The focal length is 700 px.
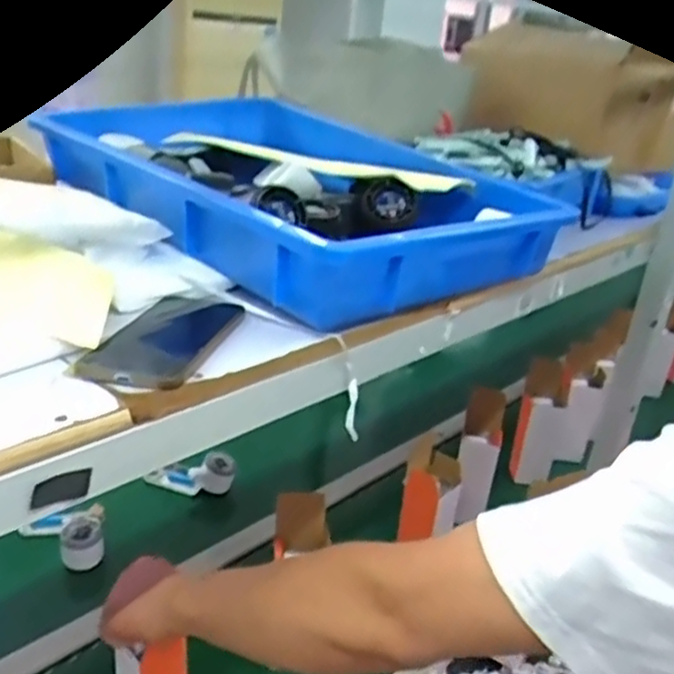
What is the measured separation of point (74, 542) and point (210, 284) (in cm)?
61.8

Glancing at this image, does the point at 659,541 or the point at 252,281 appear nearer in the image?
the point at 659,541

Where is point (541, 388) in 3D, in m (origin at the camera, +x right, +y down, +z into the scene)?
(0.422, 0.106, 1.446)

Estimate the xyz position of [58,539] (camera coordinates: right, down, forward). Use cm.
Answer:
(-42.7, 31.0, 107.8)

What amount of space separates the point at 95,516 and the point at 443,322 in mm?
718

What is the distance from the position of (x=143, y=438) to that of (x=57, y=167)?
0.510 meters

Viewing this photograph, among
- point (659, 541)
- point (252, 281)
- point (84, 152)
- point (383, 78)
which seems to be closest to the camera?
point (659, 541)

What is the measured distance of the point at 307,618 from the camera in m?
0.513

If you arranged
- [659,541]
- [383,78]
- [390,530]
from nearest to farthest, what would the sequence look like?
[659,541]
[390,530]
[383,78]

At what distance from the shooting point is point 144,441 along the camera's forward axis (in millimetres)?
481

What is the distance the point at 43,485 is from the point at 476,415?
911mm

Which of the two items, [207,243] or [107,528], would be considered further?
[107,528]

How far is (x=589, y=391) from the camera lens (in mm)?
1404

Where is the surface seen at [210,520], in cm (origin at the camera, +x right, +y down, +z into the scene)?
(-22.7, 32.8, 125.7)

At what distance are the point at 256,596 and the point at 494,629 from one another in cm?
17.9

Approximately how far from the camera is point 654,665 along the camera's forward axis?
409 mm

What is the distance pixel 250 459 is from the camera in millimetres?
1838

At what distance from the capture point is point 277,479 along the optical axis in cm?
186.5

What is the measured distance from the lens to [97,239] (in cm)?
61.1

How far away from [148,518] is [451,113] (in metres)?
0.839

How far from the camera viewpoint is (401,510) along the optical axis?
3.572 feet

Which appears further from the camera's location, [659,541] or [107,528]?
[107,528]

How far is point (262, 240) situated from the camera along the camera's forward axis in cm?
57.9
